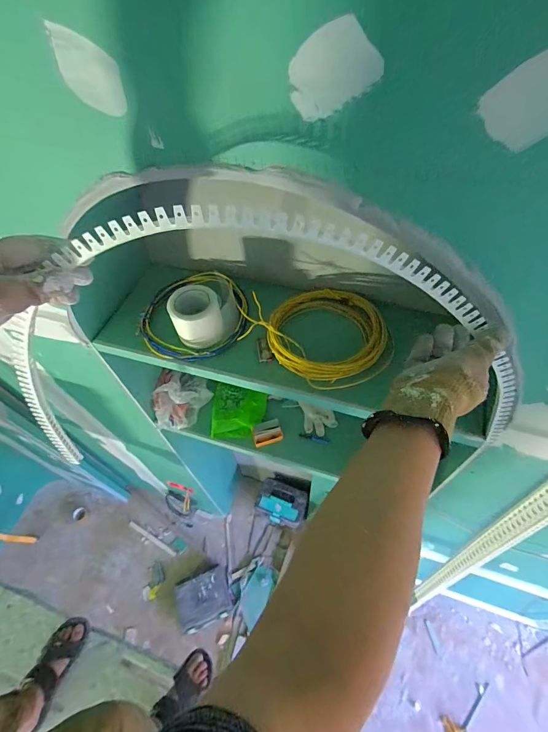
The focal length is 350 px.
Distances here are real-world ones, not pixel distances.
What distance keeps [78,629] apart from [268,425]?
0.85 m

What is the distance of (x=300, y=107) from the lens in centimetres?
31.9

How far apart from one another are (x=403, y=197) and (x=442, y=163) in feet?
0.14

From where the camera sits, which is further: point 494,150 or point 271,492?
point 271,492

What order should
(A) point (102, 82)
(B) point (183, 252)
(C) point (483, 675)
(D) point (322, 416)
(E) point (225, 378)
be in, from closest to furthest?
(A) point (102, 82), (E) point (225, 378), (B) point (183, 252), (D) point (322, 416), (C) point (483, 675)

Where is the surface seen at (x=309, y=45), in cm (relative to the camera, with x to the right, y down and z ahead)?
(2.9, -25.9, 28.1)

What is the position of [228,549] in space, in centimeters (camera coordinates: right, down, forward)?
(-30.1, 120.3, 228.9)

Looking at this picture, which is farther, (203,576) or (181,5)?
(203,576)

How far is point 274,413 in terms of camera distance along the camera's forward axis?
1221 millimetres

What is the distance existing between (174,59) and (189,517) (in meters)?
2.47

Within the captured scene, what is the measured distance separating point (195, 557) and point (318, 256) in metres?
2.15

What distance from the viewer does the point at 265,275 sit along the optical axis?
0.92 meters

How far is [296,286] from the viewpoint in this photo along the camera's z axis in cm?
90.8

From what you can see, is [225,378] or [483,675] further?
[483,675]

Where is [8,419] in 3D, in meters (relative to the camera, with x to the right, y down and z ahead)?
(-1.151, 0.231, 1.510)

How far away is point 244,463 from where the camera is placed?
7.705ft

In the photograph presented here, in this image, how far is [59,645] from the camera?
3.396ft

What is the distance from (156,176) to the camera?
1.377ft

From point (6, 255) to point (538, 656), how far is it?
9.517ft

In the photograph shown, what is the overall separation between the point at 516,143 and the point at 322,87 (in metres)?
0.17

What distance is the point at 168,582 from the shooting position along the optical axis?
2136mm

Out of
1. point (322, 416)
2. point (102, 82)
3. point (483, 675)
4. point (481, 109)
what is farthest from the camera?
point (483, 675)

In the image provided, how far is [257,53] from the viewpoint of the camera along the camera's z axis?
14.21 inches
